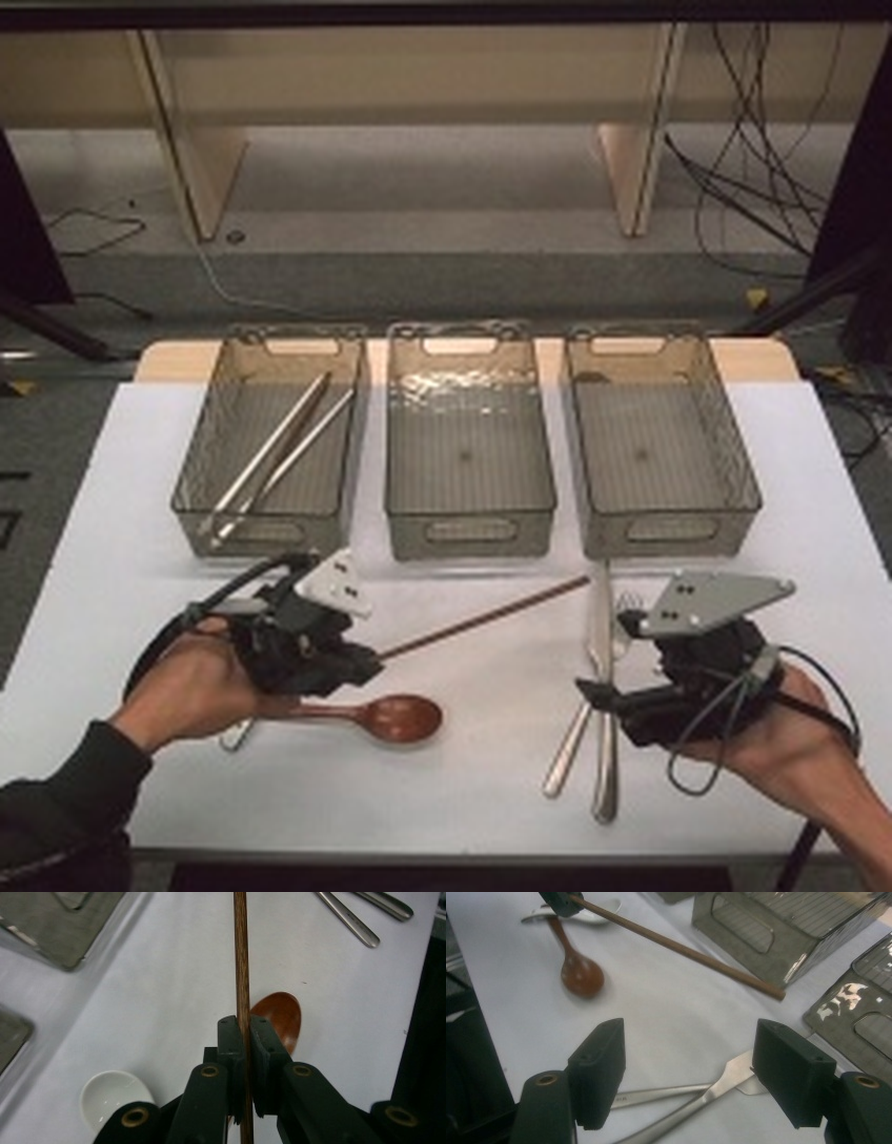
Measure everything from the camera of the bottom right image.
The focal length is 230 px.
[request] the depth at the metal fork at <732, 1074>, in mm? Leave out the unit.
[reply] 196
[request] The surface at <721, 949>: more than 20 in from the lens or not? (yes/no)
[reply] no
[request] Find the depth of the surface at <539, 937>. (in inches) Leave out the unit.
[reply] 11.1
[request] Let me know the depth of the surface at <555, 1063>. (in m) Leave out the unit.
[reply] 0.202
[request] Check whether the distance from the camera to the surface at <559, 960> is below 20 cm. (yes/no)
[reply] no
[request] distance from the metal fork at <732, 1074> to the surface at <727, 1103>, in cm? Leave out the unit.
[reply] 2.5
